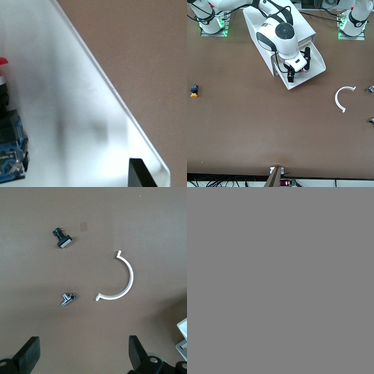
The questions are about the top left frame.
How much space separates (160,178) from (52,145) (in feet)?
0.267

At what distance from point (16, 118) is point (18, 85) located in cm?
2.6

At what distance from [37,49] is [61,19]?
28 mm

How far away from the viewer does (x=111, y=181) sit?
0.203 m

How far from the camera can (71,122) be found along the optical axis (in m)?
0.196

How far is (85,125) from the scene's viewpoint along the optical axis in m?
0.197

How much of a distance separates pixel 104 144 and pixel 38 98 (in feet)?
0.195

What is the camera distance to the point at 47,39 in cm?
18.8

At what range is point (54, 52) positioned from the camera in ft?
0.621

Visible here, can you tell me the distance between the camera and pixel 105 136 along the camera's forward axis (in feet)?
0.655

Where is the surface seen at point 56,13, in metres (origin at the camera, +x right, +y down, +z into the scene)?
(-0.027, -0.058, 0.187)

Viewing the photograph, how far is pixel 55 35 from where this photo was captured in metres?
0.188

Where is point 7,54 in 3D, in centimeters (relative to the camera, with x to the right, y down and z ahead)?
(-6.3, -2.8, 18.5)

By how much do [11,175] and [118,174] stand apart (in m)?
0.079

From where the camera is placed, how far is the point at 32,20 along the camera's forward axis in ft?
0.607

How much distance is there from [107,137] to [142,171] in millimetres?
65

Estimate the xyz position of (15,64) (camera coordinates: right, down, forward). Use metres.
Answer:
(-0.057, -0.021, 0.187)

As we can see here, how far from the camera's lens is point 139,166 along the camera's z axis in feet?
0.462
